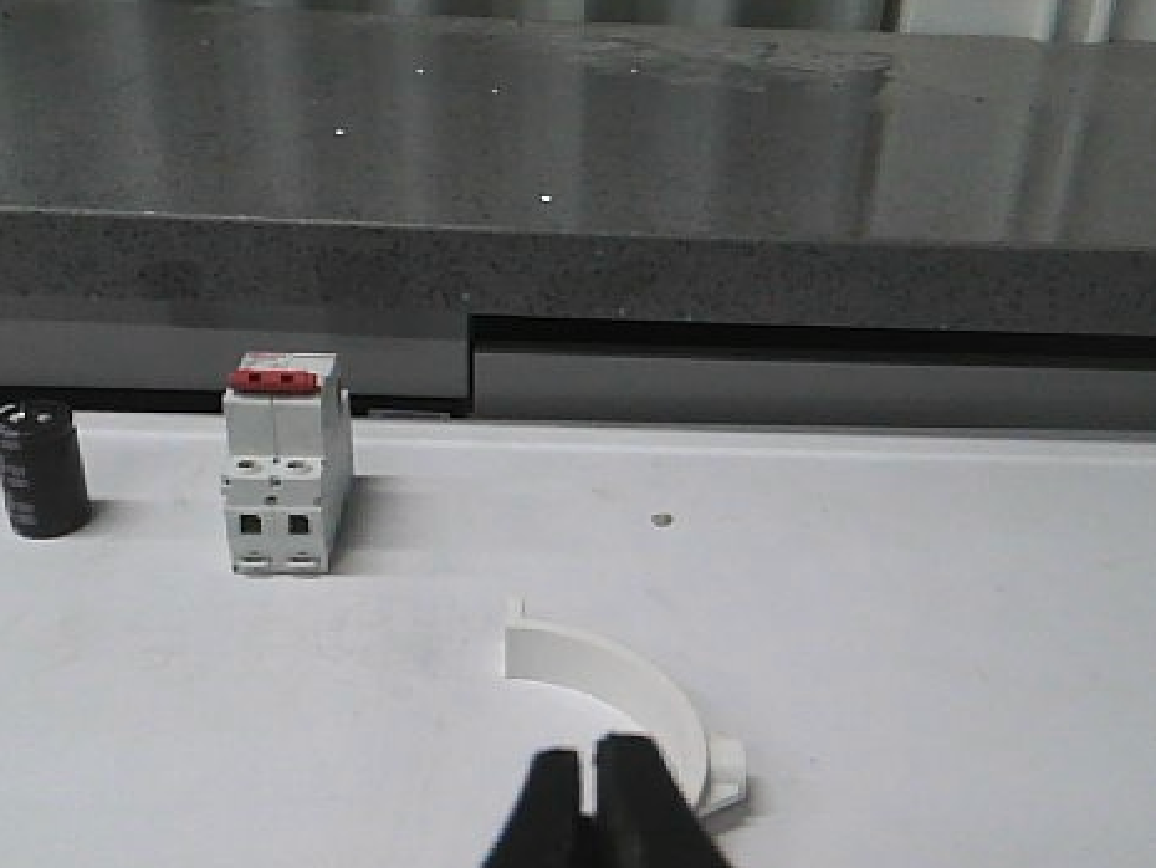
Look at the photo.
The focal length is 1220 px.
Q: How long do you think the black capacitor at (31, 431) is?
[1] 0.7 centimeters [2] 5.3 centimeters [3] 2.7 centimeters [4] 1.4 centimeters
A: [2]
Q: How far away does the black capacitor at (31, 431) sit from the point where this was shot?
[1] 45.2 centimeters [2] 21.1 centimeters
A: [1]
